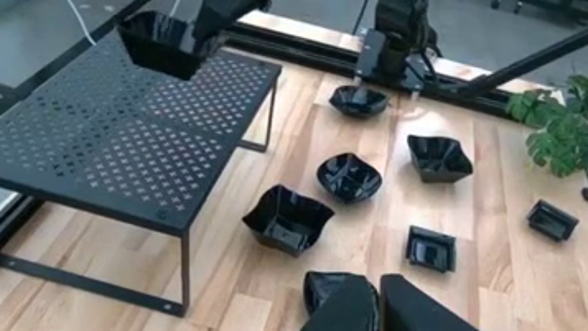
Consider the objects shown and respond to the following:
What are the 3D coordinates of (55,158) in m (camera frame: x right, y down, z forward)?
(-0.213, -0.005, 0.492)

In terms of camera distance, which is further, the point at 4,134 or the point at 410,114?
the point at 410,114

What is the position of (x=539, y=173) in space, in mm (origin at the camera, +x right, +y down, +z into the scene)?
(395, 13, 832)

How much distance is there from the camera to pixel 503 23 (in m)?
3.549

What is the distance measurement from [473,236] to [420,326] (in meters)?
0.658

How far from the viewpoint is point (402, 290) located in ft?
0.306

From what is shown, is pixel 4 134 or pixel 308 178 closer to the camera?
pixel 4 134

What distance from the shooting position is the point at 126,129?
539 mm

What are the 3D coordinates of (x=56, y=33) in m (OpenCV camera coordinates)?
(-1.107, -0.612, 2.627)

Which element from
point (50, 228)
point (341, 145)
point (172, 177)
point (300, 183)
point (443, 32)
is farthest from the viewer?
point (443, 32)

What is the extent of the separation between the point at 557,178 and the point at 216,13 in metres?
0.599

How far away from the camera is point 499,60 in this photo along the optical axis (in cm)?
308.3

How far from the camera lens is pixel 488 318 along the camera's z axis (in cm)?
58.6

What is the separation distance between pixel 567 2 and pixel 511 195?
353.0 centimetres

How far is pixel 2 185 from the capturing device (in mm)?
468

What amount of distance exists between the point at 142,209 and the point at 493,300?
41.3 cm

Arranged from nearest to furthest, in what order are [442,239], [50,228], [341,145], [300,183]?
[50,228], [442,239], [300,183], [341,145]

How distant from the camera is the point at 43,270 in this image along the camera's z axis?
55.5 centimetres

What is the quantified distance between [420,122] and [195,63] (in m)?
0.482

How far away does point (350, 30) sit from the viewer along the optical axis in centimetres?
312.5

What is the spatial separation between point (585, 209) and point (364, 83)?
42.6 centimetres

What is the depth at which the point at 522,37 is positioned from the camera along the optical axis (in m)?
3.430

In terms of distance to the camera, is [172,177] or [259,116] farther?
[259,116]
